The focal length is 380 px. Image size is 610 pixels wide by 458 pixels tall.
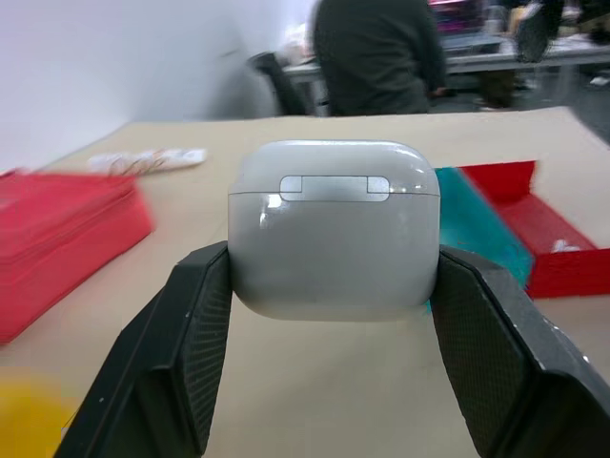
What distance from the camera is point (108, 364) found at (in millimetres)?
61

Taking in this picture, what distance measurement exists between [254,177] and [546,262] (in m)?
0.214

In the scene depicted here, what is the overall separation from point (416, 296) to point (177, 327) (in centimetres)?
5.5

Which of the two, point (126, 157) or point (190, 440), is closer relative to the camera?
point (190, 440)

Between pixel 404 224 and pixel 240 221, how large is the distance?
1.53 inches

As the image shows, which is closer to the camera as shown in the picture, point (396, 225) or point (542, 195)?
point (396, 225)

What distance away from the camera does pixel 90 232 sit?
313 millimetres

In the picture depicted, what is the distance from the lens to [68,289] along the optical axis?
0.316 m

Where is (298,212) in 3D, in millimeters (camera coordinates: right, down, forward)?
(-1, -4, 86)

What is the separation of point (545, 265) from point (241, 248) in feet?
0.705

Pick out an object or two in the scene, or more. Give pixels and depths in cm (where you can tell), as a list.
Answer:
- person (376, 53)
- case (334, 226): 8.6 cm

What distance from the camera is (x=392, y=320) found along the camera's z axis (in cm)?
9.2

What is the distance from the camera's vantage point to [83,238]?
1.013 feet

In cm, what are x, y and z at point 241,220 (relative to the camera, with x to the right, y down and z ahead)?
(-1.5, -0.2, 9.1)

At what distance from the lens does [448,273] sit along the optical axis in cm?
8.9

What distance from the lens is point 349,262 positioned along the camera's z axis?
0.284ft

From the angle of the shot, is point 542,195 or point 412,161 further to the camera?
point 542,195

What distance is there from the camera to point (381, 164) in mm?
88
